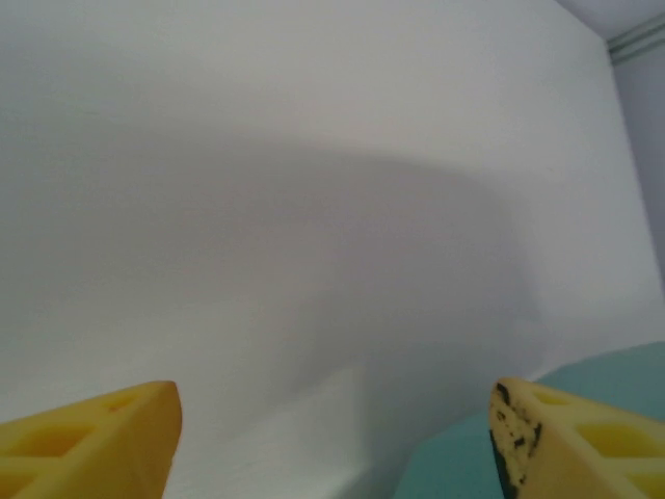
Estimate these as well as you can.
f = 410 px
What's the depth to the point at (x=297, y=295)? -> Approx. 18.7 centimetres.
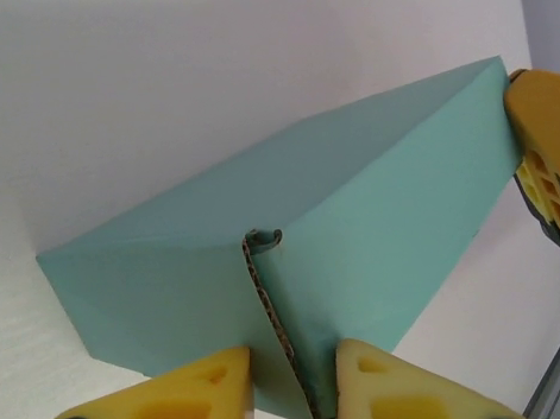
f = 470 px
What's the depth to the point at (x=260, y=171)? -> Approx. 14.0 centimetres.
